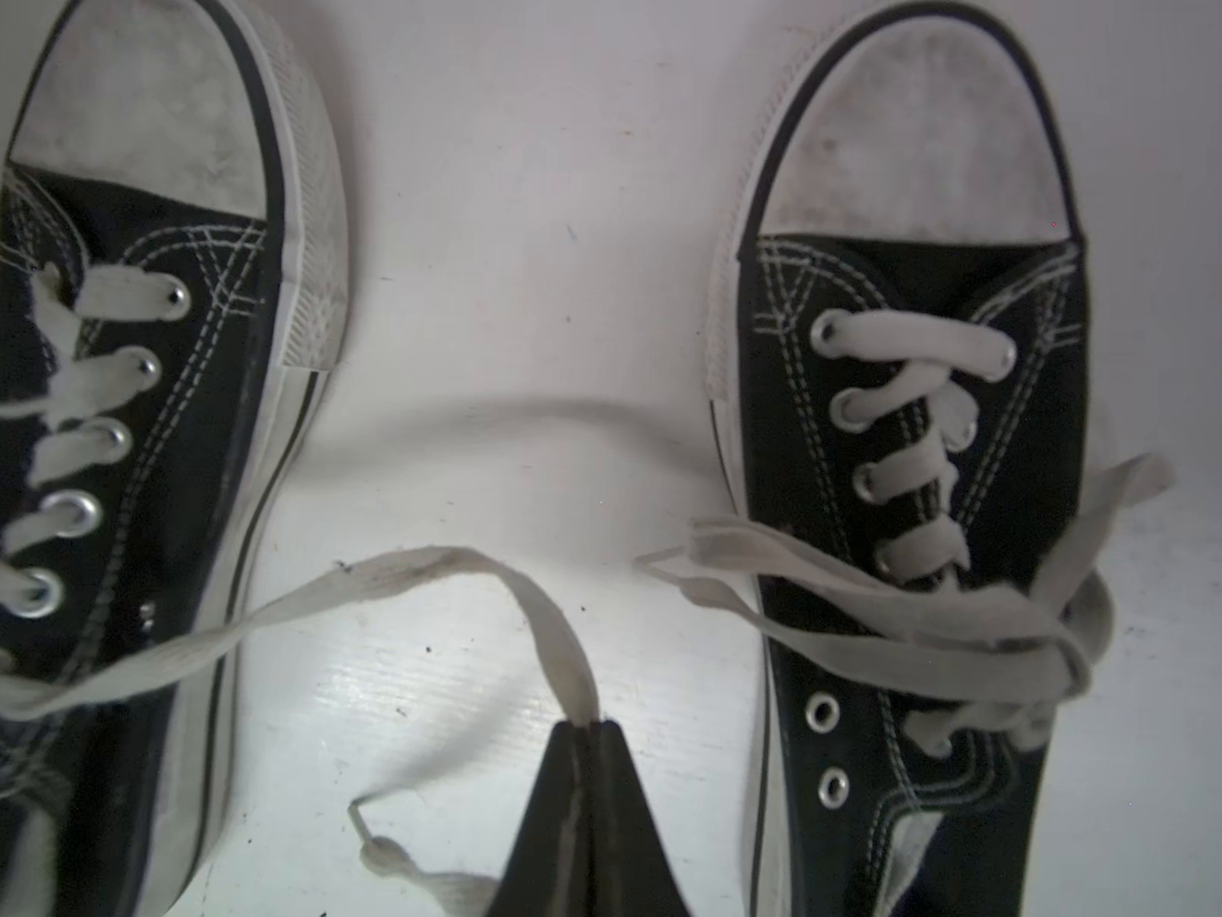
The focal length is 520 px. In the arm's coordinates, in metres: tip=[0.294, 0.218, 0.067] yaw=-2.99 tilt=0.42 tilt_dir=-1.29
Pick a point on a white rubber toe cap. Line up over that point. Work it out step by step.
White rubber toe cap: at (152, 115)
Spot straight below the gripper: (588, 624)
Offset right in the picture ≈ -0.097 m
Offset up in the picture ≈ 0.119 m
Picture right, in the arm's axes = (cos(yaw), sin(yaw)) = (cos(-2.99), sin(-2.99)) = (-0.989, -0.151)
Picture up, in the arm's axes = (-sin(yaw), cos(yaw)) = (0.151, -0.989)
Move = offset right * picture right + offset up * picture up = -0.097 * (-0.989, -0.151) + 0.119 * (0.151, -0.989) = (0.114, -0.103) m
Target = tip + move = (0.294, 0.218) + (0.114, -0.103) = (0.408, 0.115) m
Length of the move = sqrt(0.114^2 + (-0.103)^2) = 0.154 m
Already lined up (within 0.02 m)? 0.154 >= 0.02, so no
